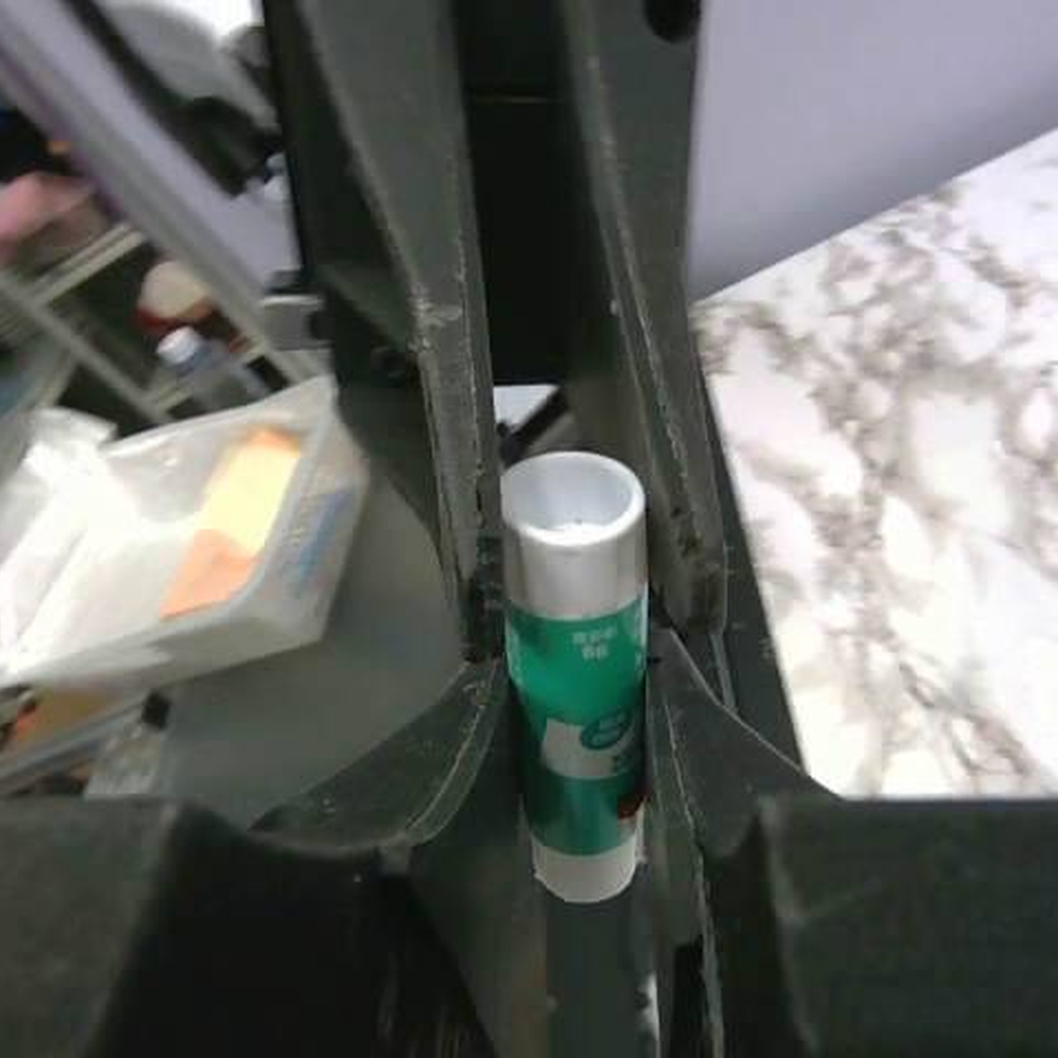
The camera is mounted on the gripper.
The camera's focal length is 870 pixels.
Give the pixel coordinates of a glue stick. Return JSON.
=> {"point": [569, 554]}
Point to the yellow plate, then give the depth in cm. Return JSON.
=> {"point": null, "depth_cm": null}
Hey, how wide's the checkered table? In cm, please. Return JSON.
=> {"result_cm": null}
